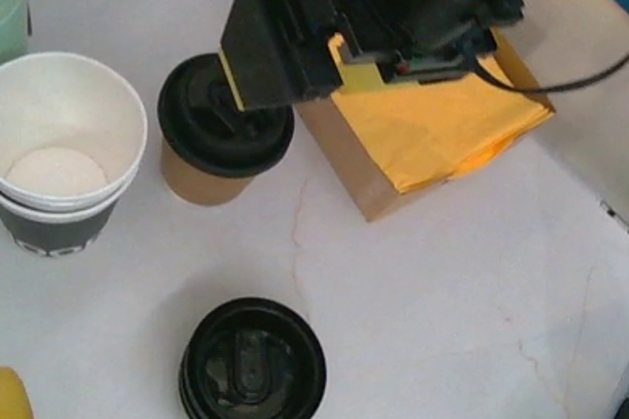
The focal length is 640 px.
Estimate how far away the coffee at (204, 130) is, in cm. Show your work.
Physical size ≈ 7.9 cm
Edges: (158, 96), (261, 172)
Size in the image = √((261 − 158)² + (172 − 96)²) = 128 px
Depth = focal length × physical size ÷ size in the image = 640 × 7.9 ÷ 128 = 39.5 cm
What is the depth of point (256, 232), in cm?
48.3
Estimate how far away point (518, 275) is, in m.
0.557
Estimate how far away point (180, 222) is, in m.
0.464
